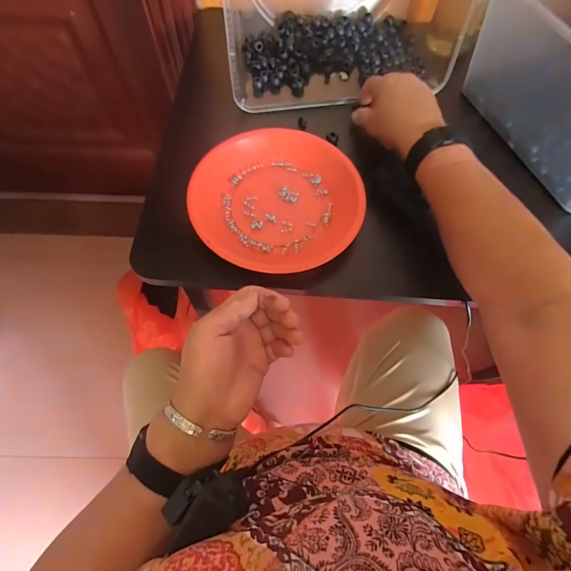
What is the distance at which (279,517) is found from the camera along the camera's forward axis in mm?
246

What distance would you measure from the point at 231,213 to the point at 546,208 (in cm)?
41.0

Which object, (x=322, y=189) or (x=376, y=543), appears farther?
(x=322, y=189)

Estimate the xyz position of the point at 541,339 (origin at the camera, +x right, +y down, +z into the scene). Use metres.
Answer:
(0.185, 0.039, 0.257)

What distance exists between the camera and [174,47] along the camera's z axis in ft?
2.084

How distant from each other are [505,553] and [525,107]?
51.5 cm

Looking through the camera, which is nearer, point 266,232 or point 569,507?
point 569,507

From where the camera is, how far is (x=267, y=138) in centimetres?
44.5

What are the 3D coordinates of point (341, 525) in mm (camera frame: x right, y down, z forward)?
(36, 154, 228)

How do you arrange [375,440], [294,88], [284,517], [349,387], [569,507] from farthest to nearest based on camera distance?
[349,387] > [294,88] > [375,440] > [284,517] > [569,507]

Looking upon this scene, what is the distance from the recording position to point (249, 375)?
12.27 inches

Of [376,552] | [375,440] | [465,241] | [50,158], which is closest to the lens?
[376,552]

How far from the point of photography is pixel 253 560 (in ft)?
0.690

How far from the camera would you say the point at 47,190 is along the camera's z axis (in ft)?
4.257

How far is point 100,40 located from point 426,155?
831 millimetres

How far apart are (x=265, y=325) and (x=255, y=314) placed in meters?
0.015

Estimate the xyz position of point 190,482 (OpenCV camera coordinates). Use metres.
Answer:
(-0.067, 0.139, 0.250)

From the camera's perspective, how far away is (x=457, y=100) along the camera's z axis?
52.7cm

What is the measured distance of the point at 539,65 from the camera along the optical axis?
46.4cm

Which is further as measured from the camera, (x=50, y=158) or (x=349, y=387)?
(x=50, y=158)

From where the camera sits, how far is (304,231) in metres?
0.404

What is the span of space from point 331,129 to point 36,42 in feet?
2.627

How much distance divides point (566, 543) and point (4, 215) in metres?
1.639
